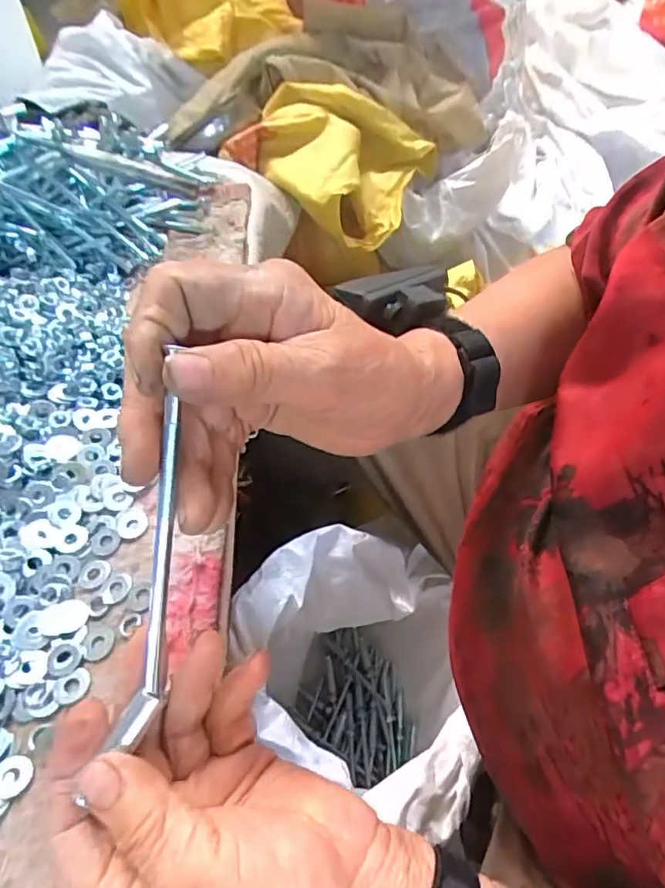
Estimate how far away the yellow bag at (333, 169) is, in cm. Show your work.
Edges: (262, 112), (401, 218)
True size ~ 20.2 cm
Size in the image = sqrt((401 - 262)**2 + (218 - 112)**2) = 175 px
Focal length ~ 550 px
Distance = focal length * true size / size in the image = 550 * 20.2 / 175 = 63.5 cm
